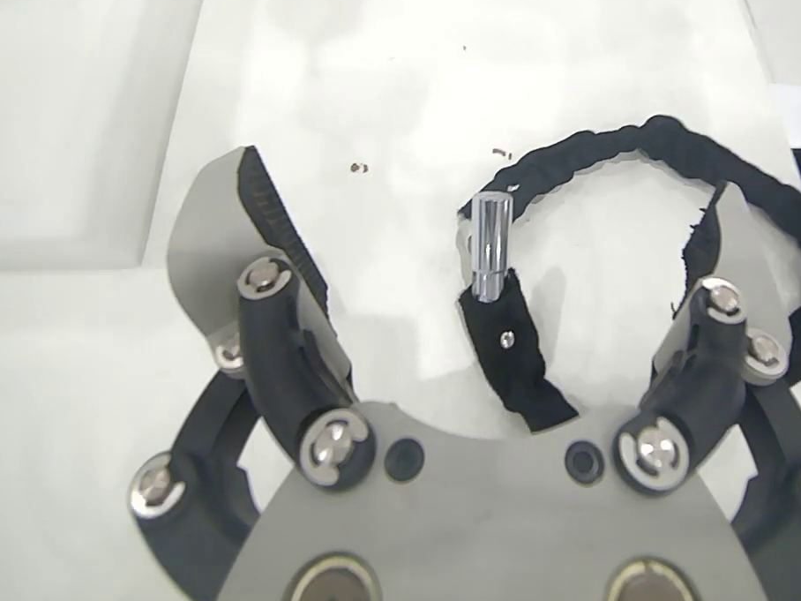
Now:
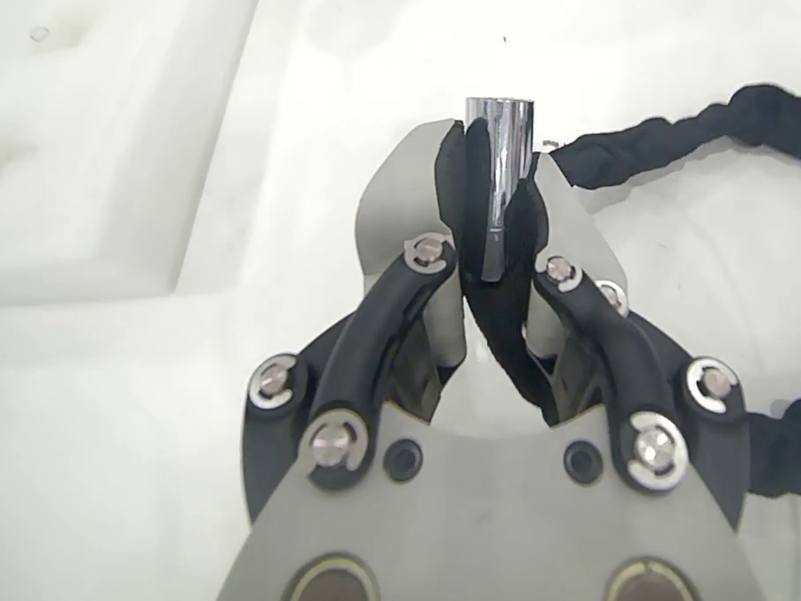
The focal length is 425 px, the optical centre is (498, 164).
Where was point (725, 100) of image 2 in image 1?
[639, 123]
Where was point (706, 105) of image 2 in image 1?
[624, 124]
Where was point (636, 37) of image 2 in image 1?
[574, 61]
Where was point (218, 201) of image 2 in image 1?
[182, 175]
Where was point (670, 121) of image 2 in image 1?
[595, 132]
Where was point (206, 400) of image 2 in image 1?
[185, 360]
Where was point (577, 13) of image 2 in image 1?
[528, 31]
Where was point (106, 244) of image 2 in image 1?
[87, 219]
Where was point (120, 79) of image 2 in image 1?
[75, 41]
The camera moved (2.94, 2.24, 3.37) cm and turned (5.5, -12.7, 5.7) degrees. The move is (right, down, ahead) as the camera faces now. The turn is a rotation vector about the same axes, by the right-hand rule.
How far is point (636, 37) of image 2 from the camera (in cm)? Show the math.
In image 1: (574, 61)
Lens distortion: small
With the camera's turn undone = (574, 61) rotated by (-5.5, 12.7, -5.7) degrees = (665, 86)
Shift in y = 86 - 37 = 49 px
Pixels from centre = 86 - 164 = -78 px
Depth = (focal length * move down - pixels from centre * move ahead) / shift = (425 * 2.24 - (-78) * 3.37) / 49 = (952 - (-262.86)) / 49 = 1214.86 / 49 = 24.8 cm
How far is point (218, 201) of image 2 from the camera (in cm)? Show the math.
In image 1: (182, 175)
Lens distortion: too large to triangulate
Depth: about 20.7 cm
